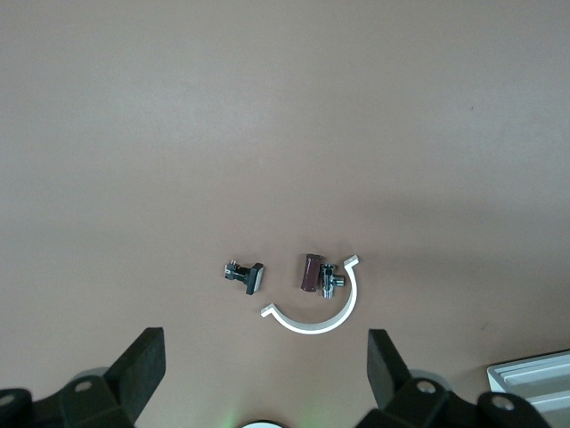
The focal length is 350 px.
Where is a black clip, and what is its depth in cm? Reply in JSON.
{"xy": [246, 274], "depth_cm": 60.7}
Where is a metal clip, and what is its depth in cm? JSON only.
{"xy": [329, 282], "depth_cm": 60.1}
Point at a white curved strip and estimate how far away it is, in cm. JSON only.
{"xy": [335, 322], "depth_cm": 61.4}
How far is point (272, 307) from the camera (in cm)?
61.9
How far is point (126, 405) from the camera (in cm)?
12.1
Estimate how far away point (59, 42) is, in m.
0.57
